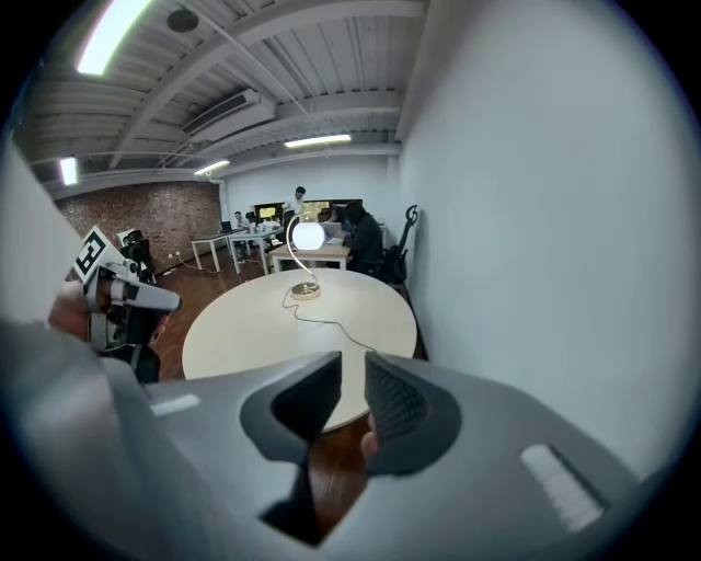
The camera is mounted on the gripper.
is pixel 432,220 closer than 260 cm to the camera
yes

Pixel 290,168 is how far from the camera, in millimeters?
I'd say 3593 mm.

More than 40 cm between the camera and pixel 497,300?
yes

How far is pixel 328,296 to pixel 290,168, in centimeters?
roughly 421.3 cm

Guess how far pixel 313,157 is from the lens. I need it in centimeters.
Pixel 313,157 sits about 319.6 cm away.

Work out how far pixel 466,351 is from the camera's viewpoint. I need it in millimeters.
Estimated at 665 mm.

